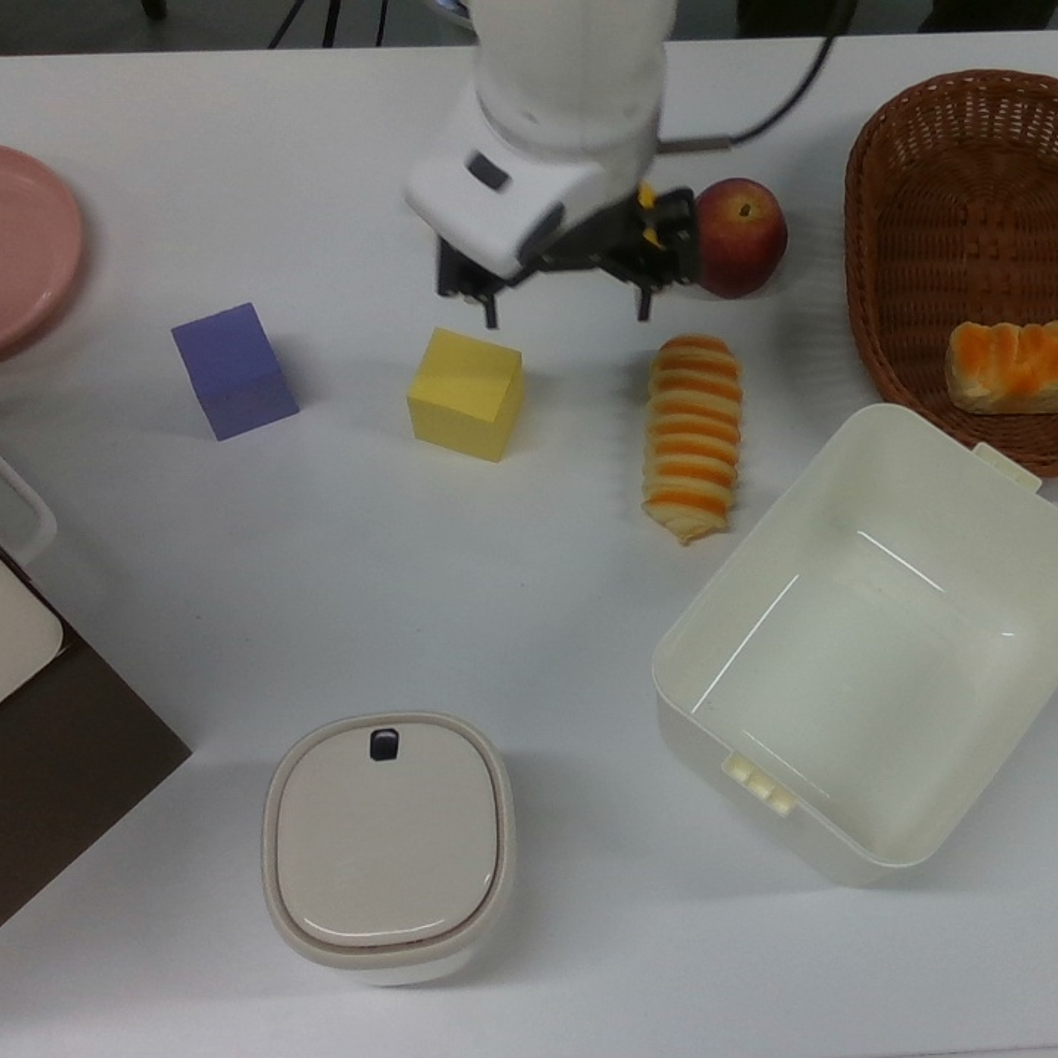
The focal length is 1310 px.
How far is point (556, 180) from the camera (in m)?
0.59
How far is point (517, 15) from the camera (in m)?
0.52
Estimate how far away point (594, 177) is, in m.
0.60
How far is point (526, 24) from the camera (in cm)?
51.9
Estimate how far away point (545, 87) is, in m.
0.55
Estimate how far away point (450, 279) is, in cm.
73.5
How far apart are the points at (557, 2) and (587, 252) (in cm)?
18.2
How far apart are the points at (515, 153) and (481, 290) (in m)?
0.16
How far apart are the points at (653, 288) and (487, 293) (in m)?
0.10
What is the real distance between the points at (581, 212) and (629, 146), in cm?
5.4
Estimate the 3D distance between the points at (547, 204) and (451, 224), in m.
0.04
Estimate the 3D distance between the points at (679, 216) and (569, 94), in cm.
16.1
